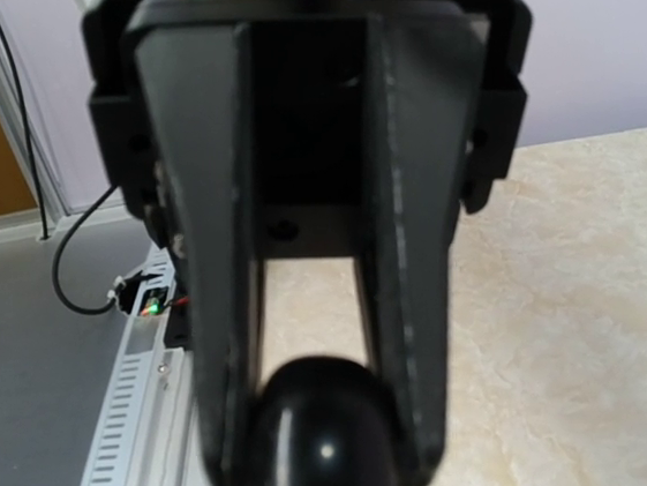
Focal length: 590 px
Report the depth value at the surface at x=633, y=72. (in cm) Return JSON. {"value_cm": 73.1}
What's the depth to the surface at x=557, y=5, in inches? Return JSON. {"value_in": 26.5}
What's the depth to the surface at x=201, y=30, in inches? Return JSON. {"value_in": 4.1}
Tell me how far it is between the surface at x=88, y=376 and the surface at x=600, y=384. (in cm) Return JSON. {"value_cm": 44.5}
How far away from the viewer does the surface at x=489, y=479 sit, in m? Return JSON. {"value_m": 0.380}
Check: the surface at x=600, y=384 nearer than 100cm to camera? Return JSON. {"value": true}
